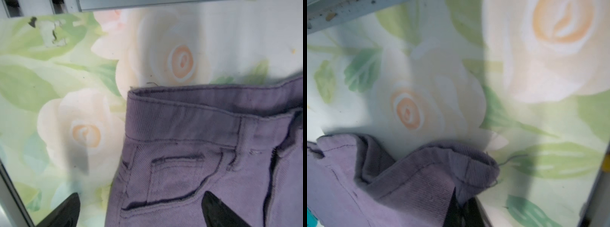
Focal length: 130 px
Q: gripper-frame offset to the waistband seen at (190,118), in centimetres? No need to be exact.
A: The waistband seen at (190,118) is 4 centimetres right, 4 centimetres up and 4 centimetres forward.
